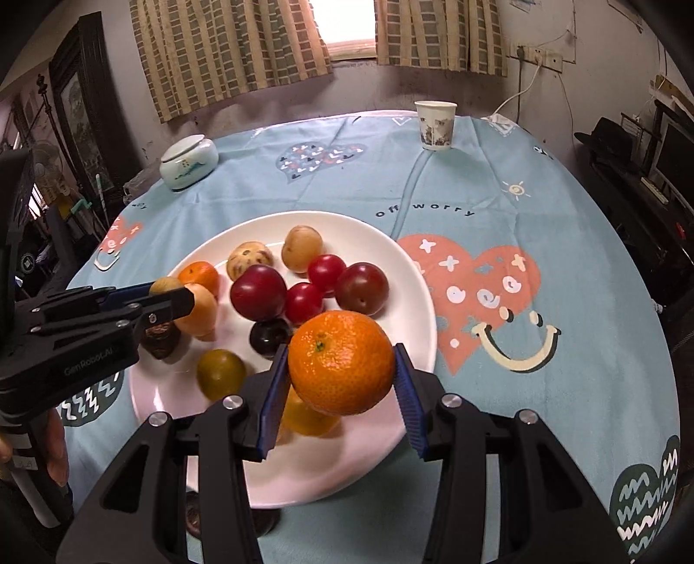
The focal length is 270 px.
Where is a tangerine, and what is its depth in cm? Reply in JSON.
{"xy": [341, 361], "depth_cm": 9.4}
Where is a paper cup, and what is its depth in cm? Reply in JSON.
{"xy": [437, 116], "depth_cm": 34.7}
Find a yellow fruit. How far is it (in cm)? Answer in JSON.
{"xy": [198, 324], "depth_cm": 19.4}
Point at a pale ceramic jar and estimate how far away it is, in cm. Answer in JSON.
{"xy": [191, 157], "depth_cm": 42.7}
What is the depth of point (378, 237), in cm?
22.2
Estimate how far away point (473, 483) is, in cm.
4.2
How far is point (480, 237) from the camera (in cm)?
24.6
